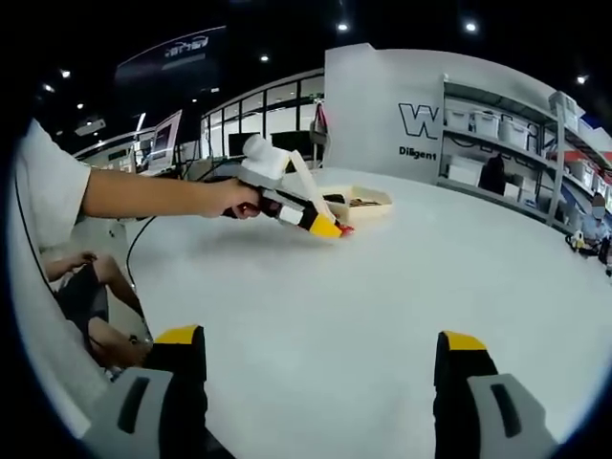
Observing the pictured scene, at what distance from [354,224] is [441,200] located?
0.478 meters

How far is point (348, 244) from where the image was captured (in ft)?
1.083

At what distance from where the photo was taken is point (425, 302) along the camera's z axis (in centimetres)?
20.1

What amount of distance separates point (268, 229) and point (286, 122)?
3.935 metres

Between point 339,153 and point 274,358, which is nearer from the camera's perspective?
point 274,358

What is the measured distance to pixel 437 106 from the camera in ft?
6.028

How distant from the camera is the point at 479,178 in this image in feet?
5.105

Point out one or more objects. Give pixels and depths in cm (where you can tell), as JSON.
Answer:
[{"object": "container", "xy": [369, 200]}, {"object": "white table", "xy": [382, 307], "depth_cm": 20.0}]

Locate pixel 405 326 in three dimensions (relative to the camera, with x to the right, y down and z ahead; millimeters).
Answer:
(88, 85, 174)

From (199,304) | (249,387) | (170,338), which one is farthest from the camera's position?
(199,304)

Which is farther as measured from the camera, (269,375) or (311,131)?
(311,131)

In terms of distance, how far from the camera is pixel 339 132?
2609 mm

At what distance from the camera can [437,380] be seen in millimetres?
68

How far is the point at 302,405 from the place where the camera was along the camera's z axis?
0.352 ft

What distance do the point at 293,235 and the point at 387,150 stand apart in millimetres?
2624

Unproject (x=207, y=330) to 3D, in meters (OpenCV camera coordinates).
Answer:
(-0.108, 0.088, 0.163)

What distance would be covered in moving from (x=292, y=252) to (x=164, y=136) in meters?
0.865

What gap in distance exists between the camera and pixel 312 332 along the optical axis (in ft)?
0.567
